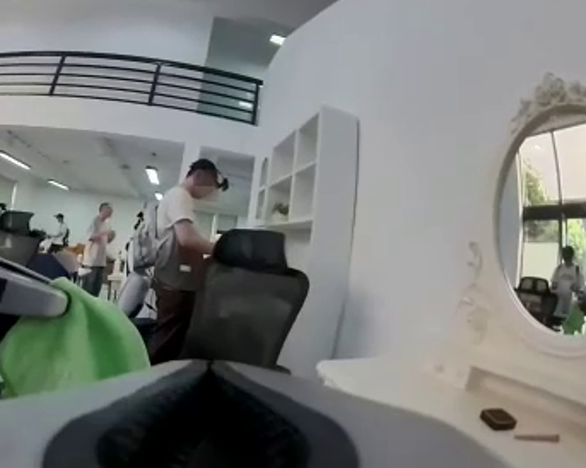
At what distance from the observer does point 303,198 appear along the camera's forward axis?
165.4cm

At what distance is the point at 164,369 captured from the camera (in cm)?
8.9

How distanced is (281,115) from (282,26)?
8.264ft

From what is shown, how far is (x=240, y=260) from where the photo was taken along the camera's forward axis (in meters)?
1.14

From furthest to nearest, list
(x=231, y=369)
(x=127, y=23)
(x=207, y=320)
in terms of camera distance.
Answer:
(x=127, y=23) > (x=207, y=320) > (x=231, y=369)

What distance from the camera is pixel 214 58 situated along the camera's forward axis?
3580 mm

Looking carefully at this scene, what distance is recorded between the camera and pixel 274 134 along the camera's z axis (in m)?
2.92

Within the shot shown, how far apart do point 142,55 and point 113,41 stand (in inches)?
22.73

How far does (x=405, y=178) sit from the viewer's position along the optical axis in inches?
46.96

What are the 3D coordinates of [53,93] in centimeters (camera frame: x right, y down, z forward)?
(-328.8, -213.5, 237.4)

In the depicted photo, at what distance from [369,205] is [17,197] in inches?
282.67

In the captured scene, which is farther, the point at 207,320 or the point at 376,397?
the point at 207,320

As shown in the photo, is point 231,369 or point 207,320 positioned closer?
point 231,369

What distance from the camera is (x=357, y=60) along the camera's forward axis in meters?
1.56

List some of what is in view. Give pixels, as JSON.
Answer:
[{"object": "oval mirror", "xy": [568, 217]}]

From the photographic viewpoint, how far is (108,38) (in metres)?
2.73

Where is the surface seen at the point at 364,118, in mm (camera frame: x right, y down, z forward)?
(444, -667, 1493)

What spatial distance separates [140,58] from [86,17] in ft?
4.73
